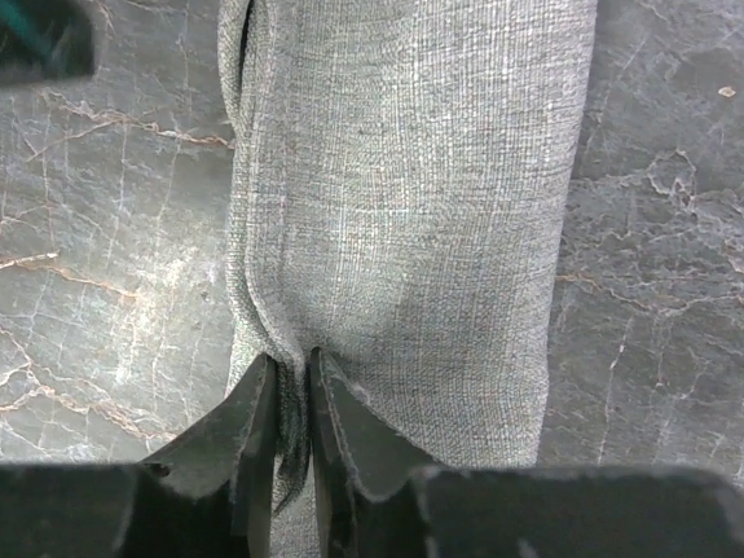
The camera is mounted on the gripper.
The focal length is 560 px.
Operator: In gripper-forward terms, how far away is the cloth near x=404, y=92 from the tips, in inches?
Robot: 1.6
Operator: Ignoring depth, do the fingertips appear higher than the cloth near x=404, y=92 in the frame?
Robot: no
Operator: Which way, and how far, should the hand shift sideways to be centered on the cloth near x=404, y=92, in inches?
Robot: right 1.0
